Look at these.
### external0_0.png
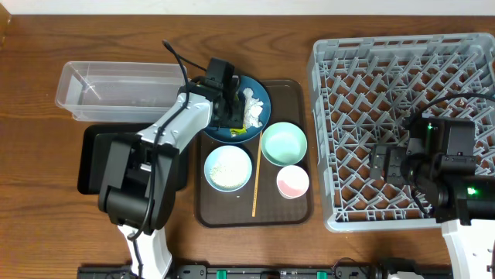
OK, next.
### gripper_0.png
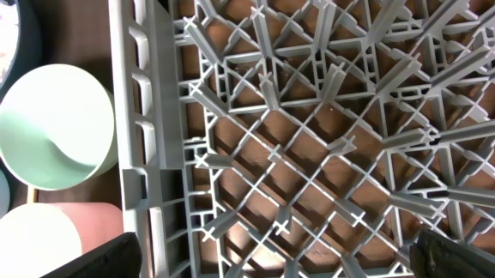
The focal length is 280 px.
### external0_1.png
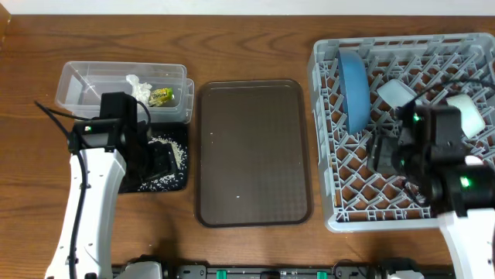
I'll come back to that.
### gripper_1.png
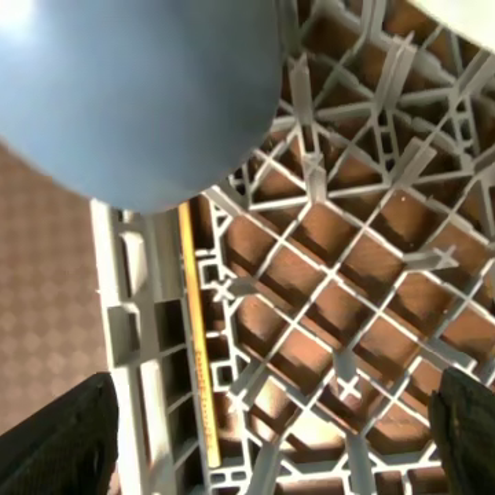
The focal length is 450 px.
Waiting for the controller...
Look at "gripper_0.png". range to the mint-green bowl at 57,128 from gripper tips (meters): 0.319
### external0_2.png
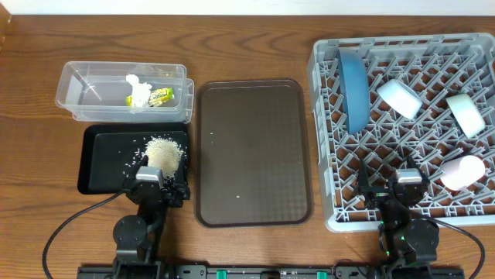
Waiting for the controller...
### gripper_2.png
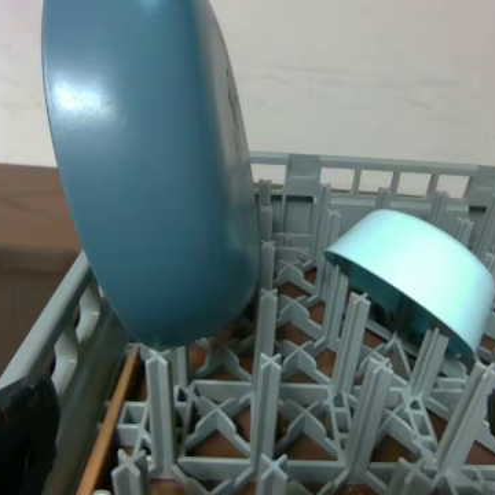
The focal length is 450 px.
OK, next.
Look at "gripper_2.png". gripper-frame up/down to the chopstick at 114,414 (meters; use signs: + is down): +0.130
